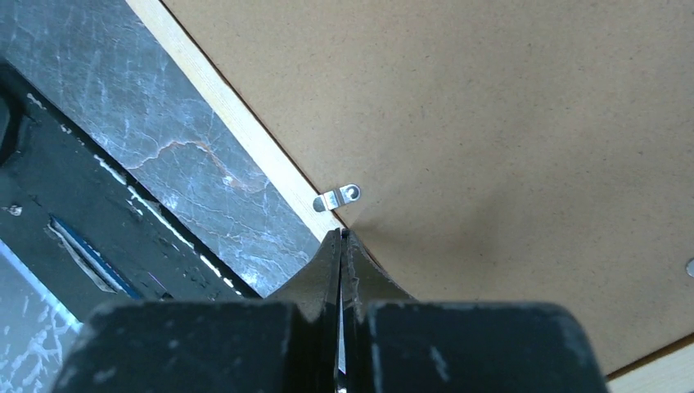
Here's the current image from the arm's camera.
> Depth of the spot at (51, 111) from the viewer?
23.5 cm
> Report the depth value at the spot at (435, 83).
14.7 cm
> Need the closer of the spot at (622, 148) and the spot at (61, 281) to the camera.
the spot at (622, 148)
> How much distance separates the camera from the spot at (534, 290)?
15.0 cm
